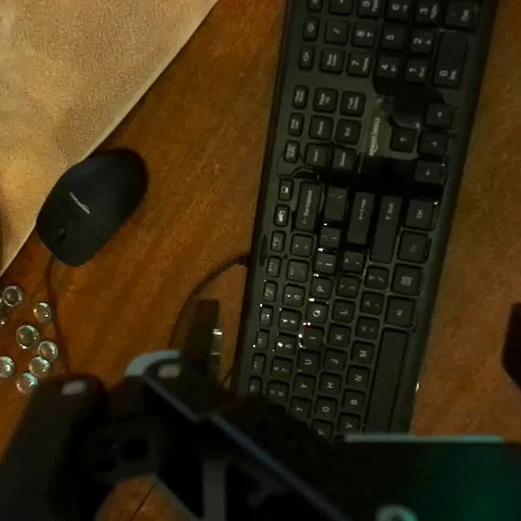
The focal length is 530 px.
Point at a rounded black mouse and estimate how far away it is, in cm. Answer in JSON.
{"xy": [92, 207], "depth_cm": 41.2}
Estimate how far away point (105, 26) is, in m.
0.41
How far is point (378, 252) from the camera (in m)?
0.37
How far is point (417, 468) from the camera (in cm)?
8.9
